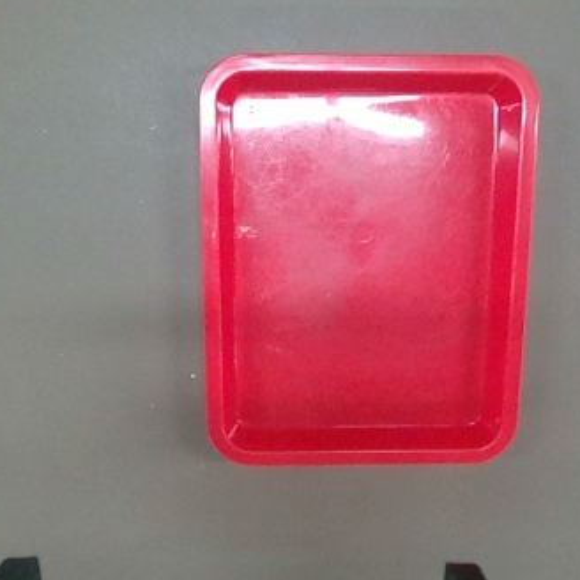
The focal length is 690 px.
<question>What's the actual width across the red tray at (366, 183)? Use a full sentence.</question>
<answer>The width of the red tray at (366, 183) is 263mm.</answer>
